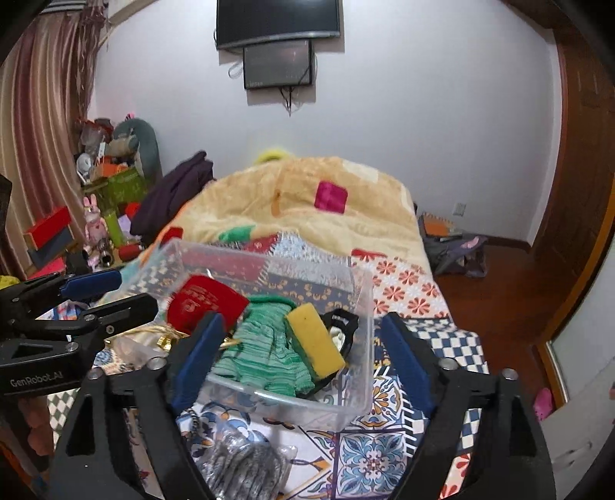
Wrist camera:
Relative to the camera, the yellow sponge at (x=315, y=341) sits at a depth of 18.4 cm.
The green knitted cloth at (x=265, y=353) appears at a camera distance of 17.7 cm.
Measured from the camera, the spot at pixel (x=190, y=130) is 132.7 cm away.
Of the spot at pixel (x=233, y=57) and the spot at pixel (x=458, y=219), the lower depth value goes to the spot at pixel (x=233, y=57).
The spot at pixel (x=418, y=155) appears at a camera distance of 123.3 cm.
